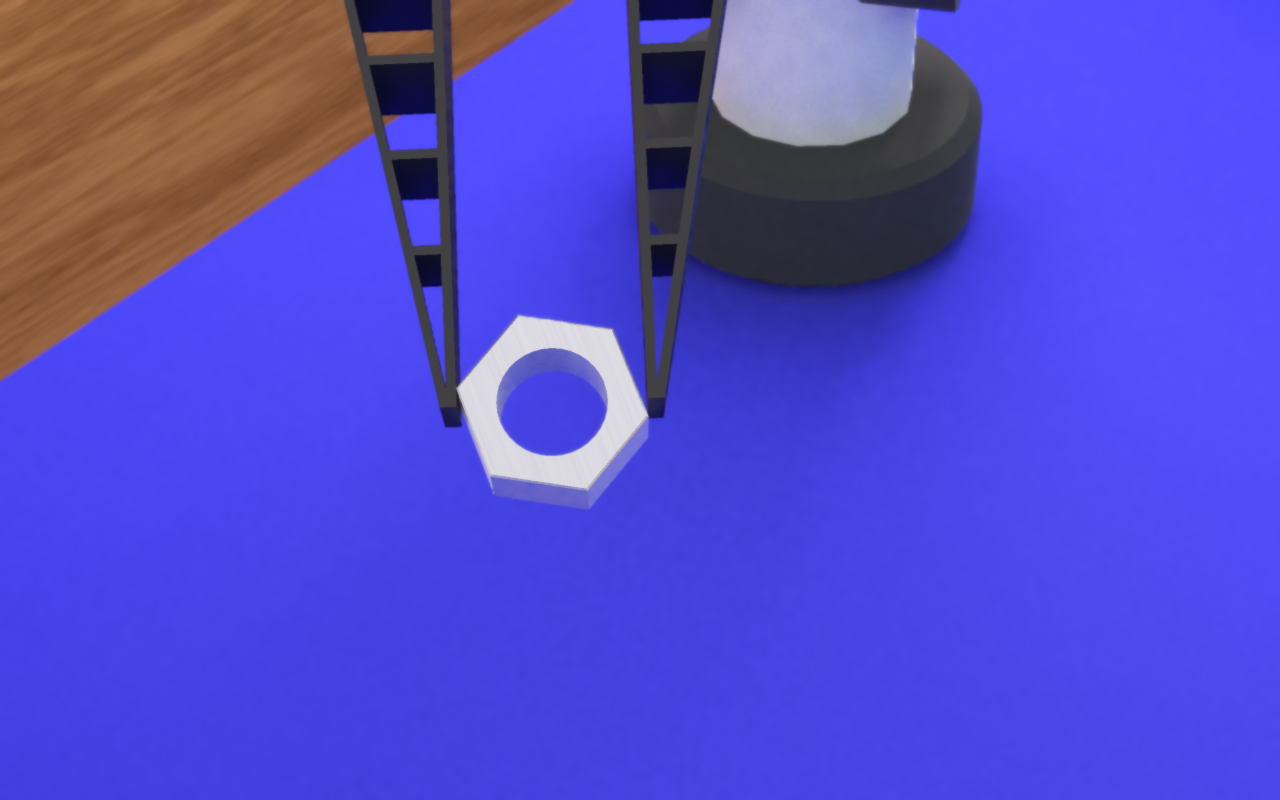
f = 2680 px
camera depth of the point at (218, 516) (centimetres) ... 64.6
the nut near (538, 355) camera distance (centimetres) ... 41.1
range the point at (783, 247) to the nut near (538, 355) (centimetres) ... 30.1
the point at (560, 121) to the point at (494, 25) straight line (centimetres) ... 57.1
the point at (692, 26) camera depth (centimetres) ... 82.2
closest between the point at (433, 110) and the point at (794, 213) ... point at (433, 110)
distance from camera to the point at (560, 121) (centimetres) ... 78.1
